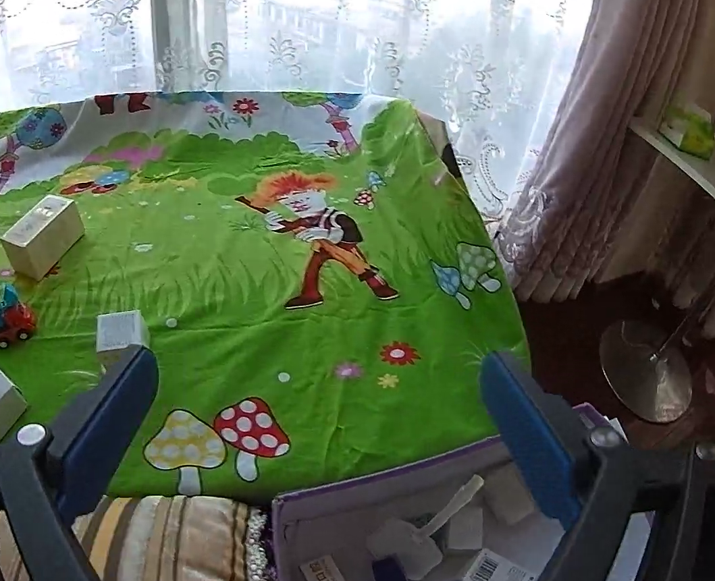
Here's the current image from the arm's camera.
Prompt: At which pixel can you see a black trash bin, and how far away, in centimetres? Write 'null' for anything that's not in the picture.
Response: null

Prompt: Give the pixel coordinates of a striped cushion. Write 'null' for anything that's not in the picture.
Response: <152, 560>

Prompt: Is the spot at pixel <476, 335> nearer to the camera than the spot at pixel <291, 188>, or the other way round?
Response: the spot at pixel <476, 335>

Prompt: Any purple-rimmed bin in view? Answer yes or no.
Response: yes

